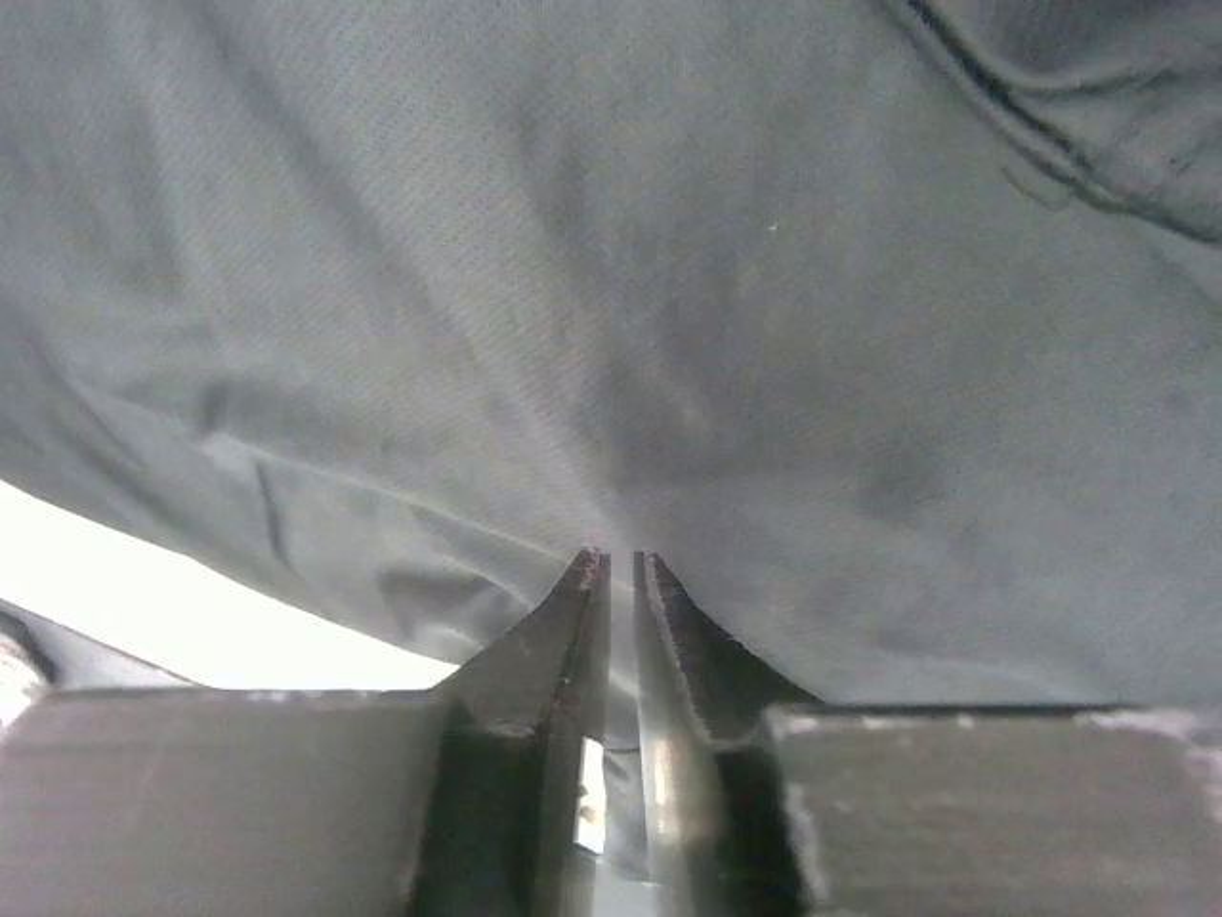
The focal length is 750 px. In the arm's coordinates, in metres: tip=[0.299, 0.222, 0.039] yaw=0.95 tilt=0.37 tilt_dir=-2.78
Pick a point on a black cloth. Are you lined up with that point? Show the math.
Black cloth: pixel (401, 300)
Going straight down, the gripper lands at: (658, 477)
Gap right in the image ≈ -0.056 m
Gap up in the image ≈ 0.036 m
Image right, in the arm's axes = (cos(yaw), sin(yaw)) = (cos(0.95), sin(0.95)) = (0.582, 0.813)
Image up, in the arm's axes = (-sin(yaw), cos(yaw)) = (-0.813, 0.582)
Move = gap right × image right + gap up × image up = -0.056 × (0.582, 0.813) + 0.036 × (-0.813, 0.582) = (-0.062, -0.025) m
Target = tip + move = (0.299, 0.222) + (-0.062, -0.025) = (0.237, 0.197) m
Length of the move = √((-0.062)² + (-0.025)²) = 0.067 m
Lined up (within 0.02 m)? 0.067 ≥ 0.02, so no
